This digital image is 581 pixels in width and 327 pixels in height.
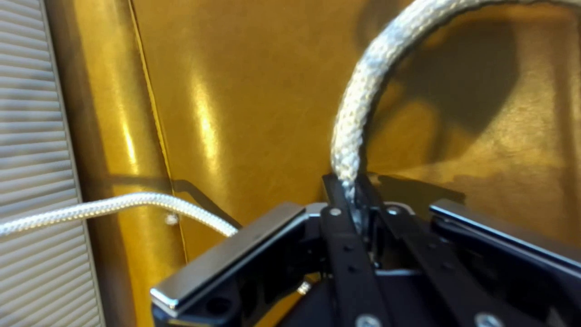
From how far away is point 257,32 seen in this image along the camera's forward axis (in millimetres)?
179

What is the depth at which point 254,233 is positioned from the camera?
0.368ft

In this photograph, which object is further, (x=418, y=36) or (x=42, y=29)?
(x=42, y=29)

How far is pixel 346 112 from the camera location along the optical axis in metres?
0.154

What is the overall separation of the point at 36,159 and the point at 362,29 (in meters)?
0.199

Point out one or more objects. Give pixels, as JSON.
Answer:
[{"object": "thick white braided rope", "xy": [360, 95]}]

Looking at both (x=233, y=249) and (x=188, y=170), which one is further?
(x=188, y=170)

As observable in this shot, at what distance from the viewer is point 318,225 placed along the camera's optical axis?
12.4 cm

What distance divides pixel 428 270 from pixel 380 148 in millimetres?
87

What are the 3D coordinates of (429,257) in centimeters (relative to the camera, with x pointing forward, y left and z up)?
(9.1, -3.8, -2.6)

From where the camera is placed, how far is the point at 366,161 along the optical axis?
168 mm

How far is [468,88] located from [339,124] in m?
0.059

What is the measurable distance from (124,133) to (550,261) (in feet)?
0.709

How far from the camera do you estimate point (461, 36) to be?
0.147 meters

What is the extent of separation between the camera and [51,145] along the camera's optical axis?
20.6 cm

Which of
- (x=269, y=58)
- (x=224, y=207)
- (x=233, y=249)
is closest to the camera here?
(x=233, y=249)

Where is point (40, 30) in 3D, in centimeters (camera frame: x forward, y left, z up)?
(20.6, 15.4, 8.3)

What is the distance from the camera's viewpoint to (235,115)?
18.9cm
